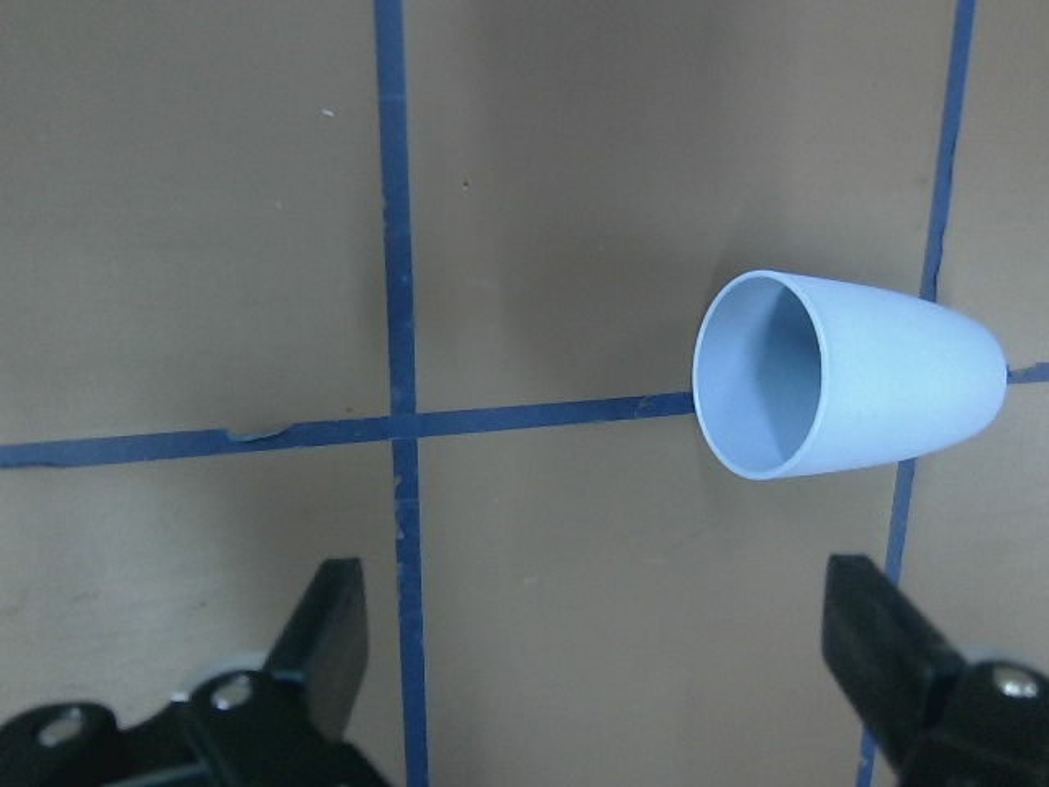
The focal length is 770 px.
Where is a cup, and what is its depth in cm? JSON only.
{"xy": [825, 376], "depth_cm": 25.4}
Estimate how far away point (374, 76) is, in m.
0.266
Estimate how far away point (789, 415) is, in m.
0.317
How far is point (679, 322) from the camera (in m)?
0.319
